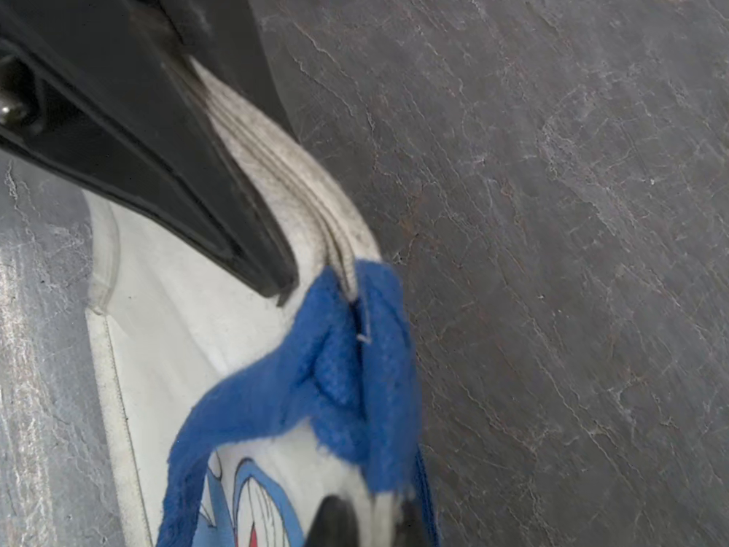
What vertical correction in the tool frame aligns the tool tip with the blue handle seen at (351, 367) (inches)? About 1.2 in up.
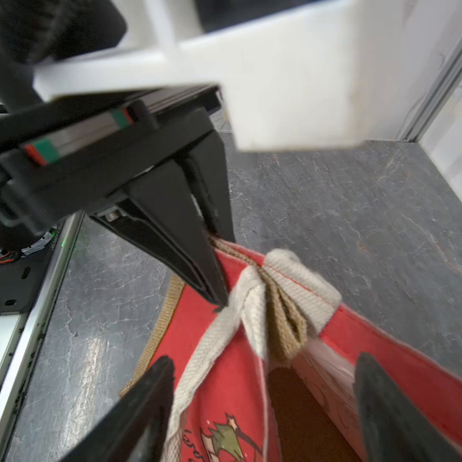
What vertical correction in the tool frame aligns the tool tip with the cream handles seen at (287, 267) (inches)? About 0.8 in up.
